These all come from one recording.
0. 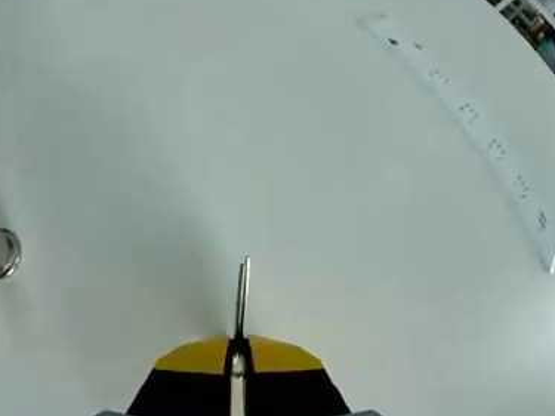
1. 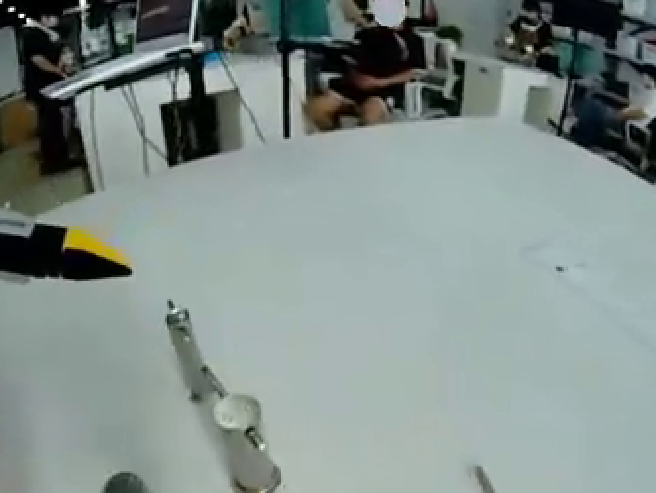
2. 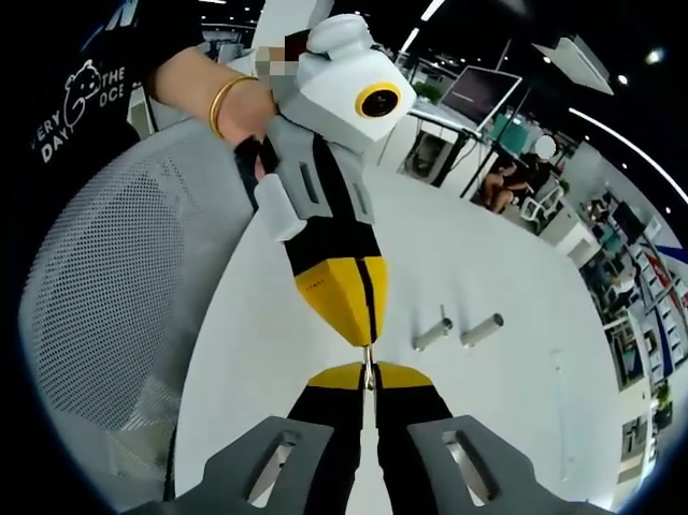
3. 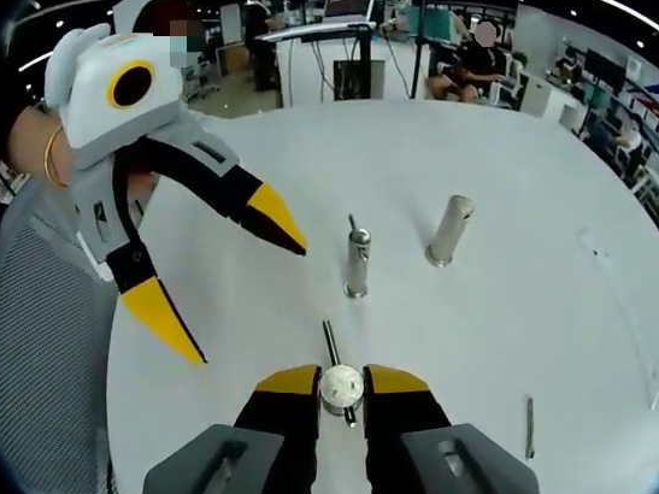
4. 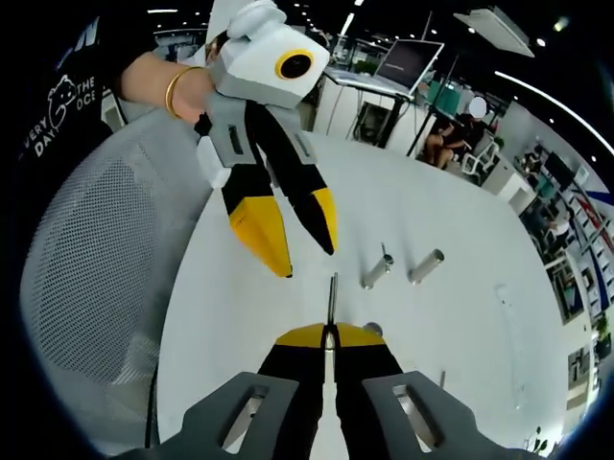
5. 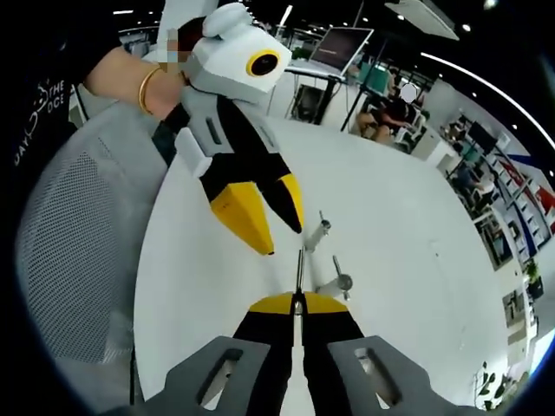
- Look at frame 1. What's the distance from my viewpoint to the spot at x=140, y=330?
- around 290 millimetres
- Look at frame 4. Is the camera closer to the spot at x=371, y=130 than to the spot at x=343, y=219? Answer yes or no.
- no
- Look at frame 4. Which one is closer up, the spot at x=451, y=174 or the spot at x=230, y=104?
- the spot at x=230, y=104
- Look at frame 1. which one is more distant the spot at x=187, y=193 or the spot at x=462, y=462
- the spot at x=187, y=193
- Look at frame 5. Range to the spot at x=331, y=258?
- around 266 millimetres
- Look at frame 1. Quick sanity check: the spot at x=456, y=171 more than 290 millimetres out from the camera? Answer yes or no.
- yes
